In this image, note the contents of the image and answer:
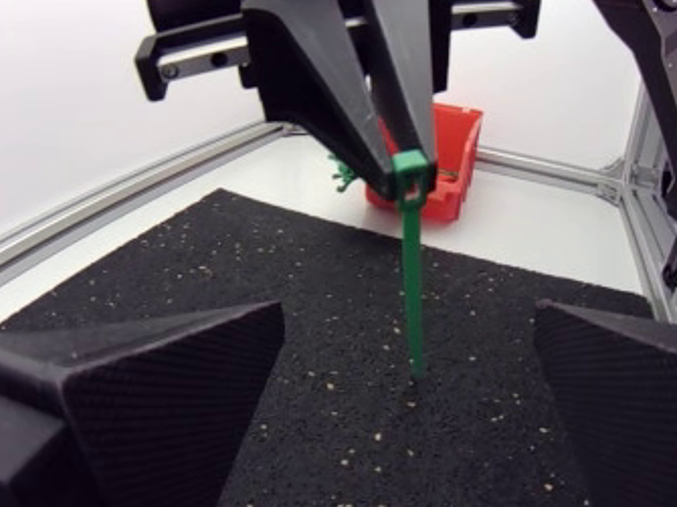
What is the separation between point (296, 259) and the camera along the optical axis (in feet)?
1.657

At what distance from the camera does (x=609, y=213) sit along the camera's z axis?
0.682 metres

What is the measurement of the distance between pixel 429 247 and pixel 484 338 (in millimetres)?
167

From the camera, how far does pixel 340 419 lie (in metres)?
0.319

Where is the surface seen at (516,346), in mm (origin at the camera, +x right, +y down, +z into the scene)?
(157, 88, 388)

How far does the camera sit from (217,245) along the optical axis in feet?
1.702

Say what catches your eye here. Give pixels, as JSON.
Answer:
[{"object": "tie", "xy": [411, 267]}]

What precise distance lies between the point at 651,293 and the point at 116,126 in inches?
28.89

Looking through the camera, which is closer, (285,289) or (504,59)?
(285,289)

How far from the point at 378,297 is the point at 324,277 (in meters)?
0.063

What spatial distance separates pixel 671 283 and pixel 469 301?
9.01 inches

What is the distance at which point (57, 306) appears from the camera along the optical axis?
0.394 metres

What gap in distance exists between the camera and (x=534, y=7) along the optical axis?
155 mm

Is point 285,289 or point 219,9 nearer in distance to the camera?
point 219,9

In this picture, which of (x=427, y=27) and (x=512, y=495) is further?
(x=512, y=495)

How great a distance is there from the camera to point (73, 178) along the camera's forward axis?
54.3 centimetres

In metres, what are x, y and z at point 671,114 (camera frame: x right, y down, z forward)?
(0.289, -0.115, 0.309)

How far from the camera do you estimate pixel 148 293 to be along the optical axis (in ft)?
1.413
